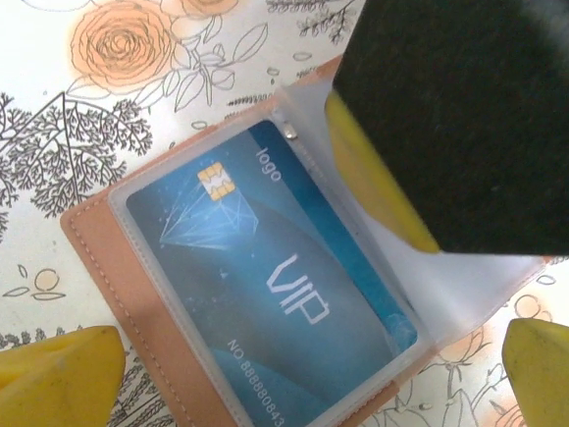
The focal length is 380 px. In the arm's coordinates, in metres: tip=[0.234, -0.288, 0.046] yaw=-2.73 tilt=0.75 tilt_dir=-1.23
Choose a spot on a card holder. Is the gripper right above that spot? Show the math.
Card holder: pixel (205, 404)
Spot straight below the gripper: (307, 337)
Gap right in the picture ≈ -0.030 m
Gap up in the picture ≈ -0.019 m
Picture right, in the arm's axes = (cos(yaw), sin(yaw)) = (cos(-2.73), sin(-2.73)) = (-0.916, -0.400)
Picture up, in the arm's axes = (-sin(yaw), cos(yaw)) = (0.400, -0.916)
Move = gap right · picture right + gap up · picture up = -0.030 · (-0.916, -0.400) + (-0.019) · (0.400, -0.916) = (0.020, 0.029) m
Goal = tip + move = (0.234, -0.288) + (0.020, 0.029) = (0.254, -0.259) m
Distance to move = √(0.020² + 0.029²) = 0.035 m
Lined up (within 0.02 m)? 0.035 ≥ 0.02, so no
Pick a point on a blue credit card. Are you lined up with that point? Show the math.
Blue credit card: pixel (296, 318)
Spot straight below the gripper: (307, 337)
Gap right in the picture ≈ -0.003 m
Gap up in the picture ≈ 0.006 m
Picture right, in the arm's axes = (cos(yaw), sin(yaw)) = (cos(-2.73), sin(-2.73)) = (-0.916, -0.400)
Picture up, in the arm's axes = (-sin(yaw), cos(yaw)) = (0.400, -0.916)
Move = gap right · picture right + gap up · picture up = -0.003 · (-0.916, -0.400) + 0.006 · (0.400, -0.916) = (0.005, -0.004) m
Goal = tip + move = (0.234, -0.288) + (0.005, -0.004) = (0.239, -0.292) m
Distance to move = √(0.005² + (-0.004)²) = 0.006 m
Lined up (within 0.02 m)? 0.006 < 0.02, so yes
